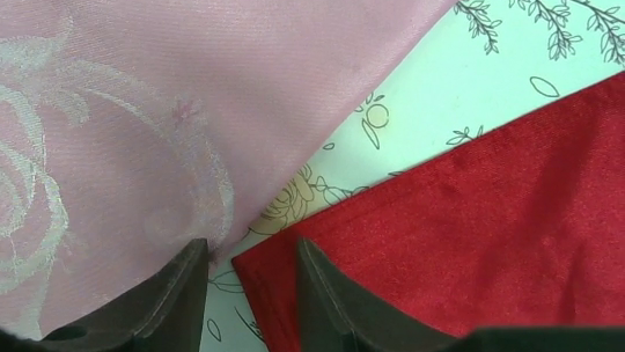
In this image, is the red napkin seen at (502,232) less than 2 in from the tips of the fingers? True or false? False.
